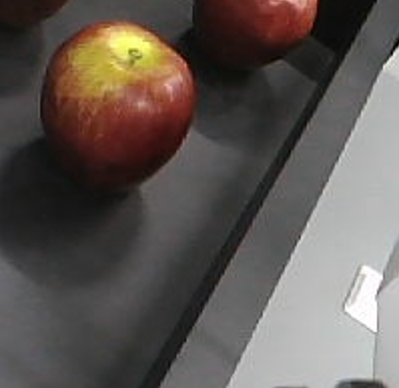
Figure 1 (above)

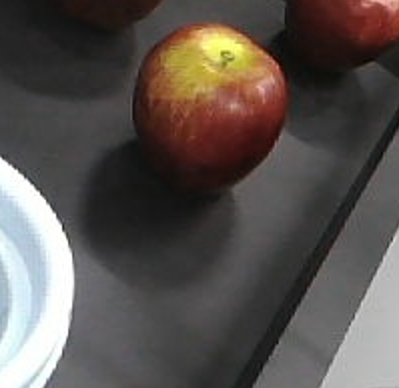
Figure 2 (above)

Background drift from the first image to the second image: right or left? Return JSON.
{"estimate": "right"}
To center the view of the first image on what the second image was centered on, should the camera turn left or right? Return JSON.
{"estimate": "left"}
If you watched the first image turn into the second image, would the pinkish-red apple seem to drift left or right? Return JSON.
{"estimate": "right"}
